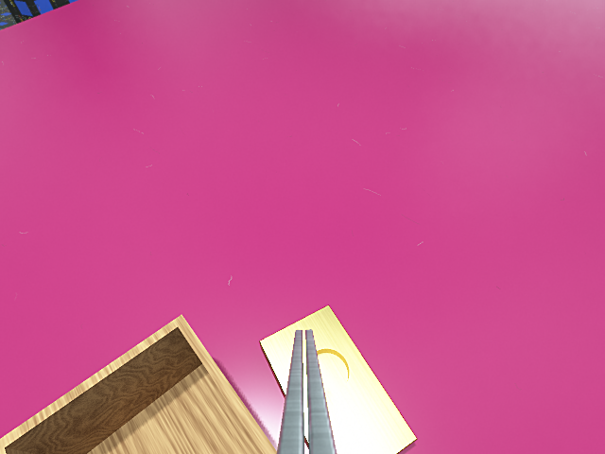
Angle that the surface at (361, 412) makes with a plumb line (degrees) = 90
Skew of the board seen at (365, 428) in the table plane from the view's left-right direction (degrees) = 61
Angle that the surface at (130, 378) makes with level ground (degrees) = 90
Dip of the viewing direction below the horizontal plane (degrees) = 50
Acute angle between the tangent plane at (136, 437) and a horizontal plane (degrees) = 0
